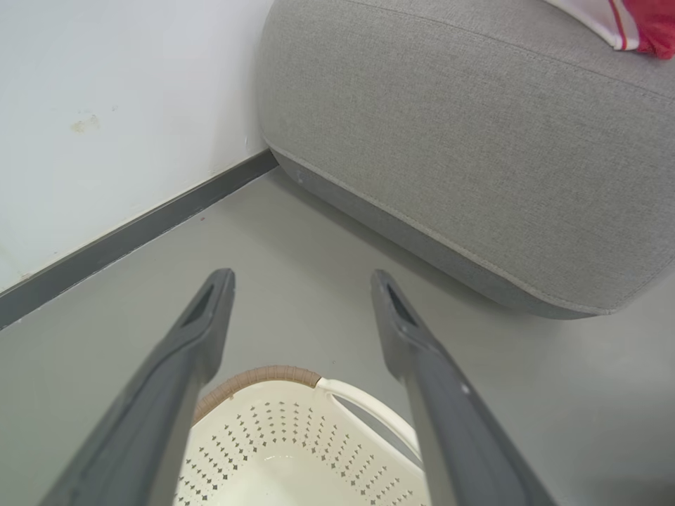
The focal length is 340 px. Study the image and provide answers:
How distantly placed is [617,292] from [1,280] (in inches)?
28.40

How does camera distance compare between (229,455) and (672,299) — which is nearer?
(229,455)

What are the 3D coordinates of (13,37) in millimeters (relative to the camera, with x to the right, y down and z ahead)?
(-317, -215, 293)

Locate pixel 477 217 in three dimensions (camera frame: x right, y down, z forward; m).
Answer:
(0.155, -0.039, 0.398)

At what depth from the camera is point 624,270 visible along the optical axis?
34.5 centimetres

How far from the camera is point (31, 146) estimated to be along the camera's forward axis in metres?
0.351

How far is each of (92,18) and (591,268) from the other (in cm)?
58.2

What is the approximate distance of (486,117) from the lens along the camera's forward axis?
0.346 m

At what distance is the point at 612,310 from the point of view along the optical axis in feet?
1.273

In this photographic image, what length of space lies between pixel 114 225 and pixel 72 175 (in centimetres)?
10.3

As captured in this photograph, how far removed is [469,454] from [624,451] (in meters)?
0.499

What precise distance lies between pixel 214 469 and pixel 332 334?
8.78 inches

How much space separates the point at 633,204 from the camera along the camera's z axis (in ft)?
1.021

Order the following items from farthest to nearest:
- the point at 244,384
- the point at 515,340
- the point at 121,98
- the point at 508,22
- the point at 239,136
the point at 239,136 > the point at 515,340 > the point at 121,98 > the point at 508,22 > the point at 244,384

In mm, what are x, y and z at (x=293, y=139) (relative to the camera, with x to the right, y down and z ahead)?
(-66, -169, 511)

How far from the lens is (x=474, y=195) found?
0.387 metres

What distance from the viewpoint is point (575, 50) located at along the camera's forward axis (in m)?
0.313

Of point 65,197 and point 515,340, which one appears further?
point 515,340

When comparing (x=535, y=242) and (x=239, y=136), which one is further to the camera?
(x=239, y=136)

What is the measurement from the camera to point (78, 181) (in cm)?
41.2

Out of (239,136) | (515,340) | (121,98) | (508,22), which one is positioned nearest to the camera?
(508,22)

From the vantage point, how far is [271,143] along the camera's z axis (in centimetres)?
54.5

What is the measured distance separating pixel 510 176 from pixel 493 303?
0.780ft
